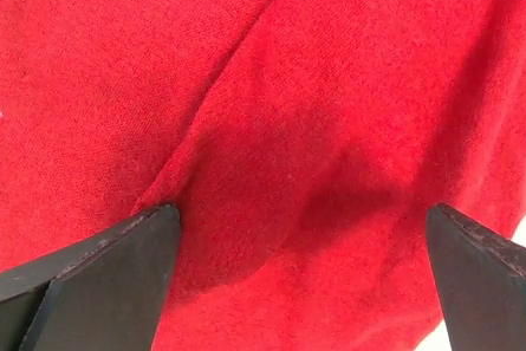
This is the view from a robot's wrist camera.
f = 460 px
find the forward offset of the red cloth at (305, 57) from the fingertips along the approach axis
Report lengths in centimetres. 2.2 cm
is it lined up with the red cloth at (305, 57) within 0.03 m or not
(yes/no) no
